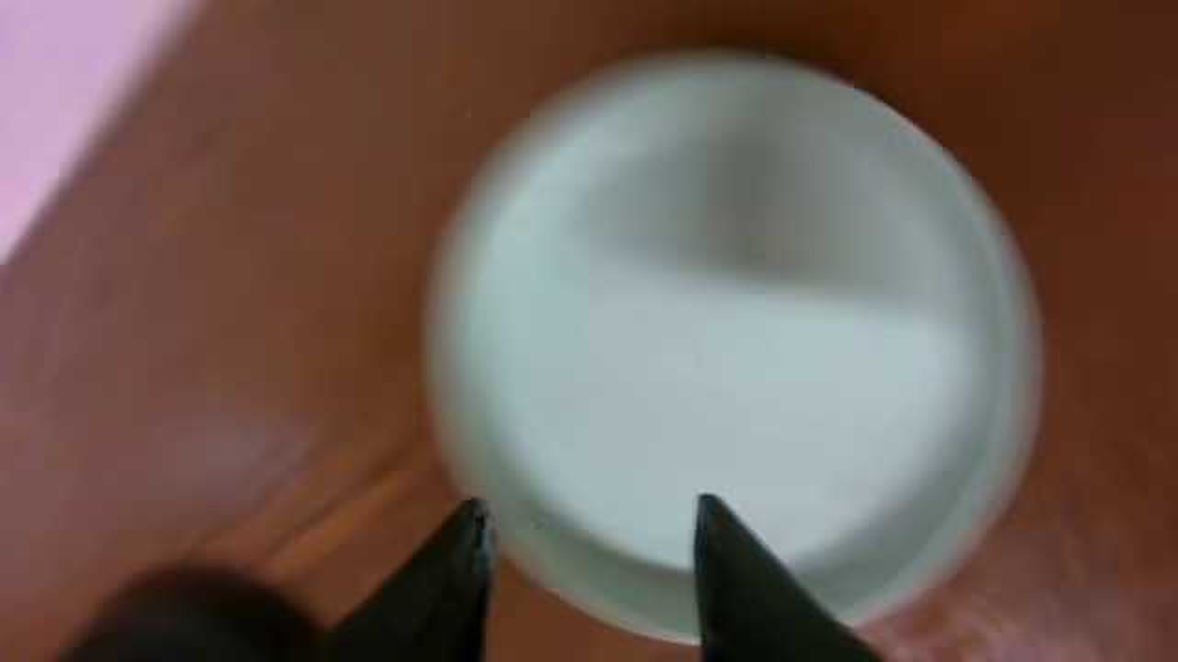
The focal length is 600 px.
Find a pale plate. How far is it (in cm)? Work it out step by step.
Position in the image: (739, 315)
Opposite edges: (430, 380), (1035, 307)
Span in pixels = √((1035 - 430)² + (380 - 307)²) = 609 px
True span ≈ 22.9 cm
Distance = focal length × true span / span in pixels = 600 × 22.9 / 609 = 22.6 cm
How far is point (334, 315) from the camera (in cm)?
30.4
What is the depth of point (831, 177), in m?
0.201
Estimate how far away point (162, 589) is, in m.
0.348
